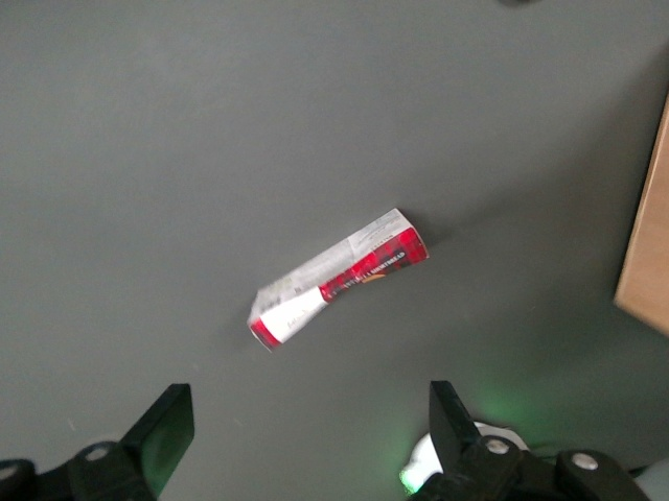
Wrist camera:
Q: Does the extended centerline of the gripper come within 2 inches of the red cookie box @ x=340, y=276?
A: yes
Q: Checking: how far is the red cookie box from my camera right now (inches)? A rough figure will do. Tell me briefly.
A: Approximately 17 inches.
